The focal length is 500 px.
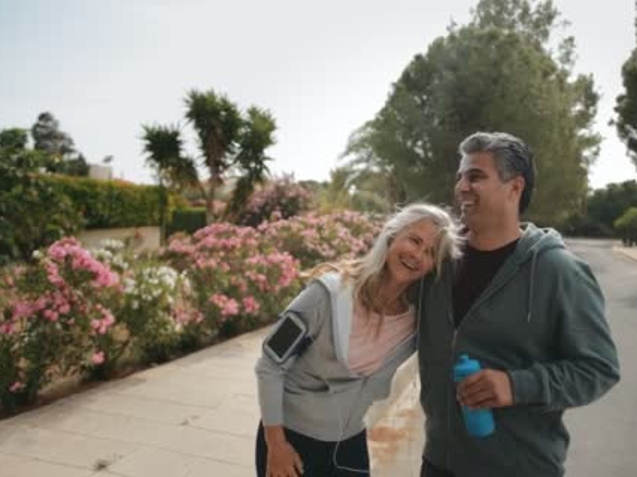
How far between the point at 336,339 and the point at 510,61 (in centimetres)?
2895

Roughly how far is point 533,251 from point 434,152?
27.5 meters

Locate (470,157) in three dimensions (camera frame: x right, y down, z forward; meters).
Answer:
(0.57, -0.30, 1.85)

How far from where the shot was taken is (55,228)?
9.41 m

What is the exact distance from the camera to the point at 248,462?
139 inches

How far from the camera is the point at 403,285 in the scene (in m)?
2.01

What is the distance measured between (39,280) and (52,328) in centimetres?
47

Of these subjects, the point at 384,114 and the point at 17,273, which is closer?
the point at 17,273

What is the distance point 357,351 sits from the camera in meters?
1.97

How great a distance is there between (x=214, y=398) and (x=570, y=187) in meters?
29.8

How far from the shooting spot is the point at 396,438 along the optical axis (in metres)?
4.14

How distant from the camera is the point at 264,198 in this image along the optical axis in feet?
62.7

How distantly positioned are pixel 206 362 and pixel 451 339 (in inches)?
195

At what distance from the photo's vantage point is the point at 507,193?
1.80 metres

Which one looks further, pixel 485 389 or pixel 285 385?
pixel 285 385

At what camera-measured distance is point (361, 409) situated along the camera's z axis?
2021mm

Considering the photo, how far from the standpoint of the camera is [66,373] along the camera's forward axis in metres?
4.93

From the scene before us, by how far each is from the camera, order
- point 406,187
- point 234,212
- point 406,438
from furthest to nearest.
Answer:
point 406,187 > point 234,212 > point 406,438

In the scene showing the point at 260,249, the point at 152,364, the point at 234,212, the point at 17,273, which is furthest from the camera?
the point at 234,212

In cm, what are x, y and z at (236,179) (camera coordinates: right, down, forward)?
(-277, -199, 1679)

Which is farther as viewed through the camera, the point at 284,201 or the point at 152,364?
the point at 284,201

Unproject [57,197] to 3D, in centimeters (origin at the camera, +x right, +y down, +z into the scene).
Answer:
(-492, -78, 942)

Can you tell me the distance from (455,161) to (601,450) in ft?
80.8
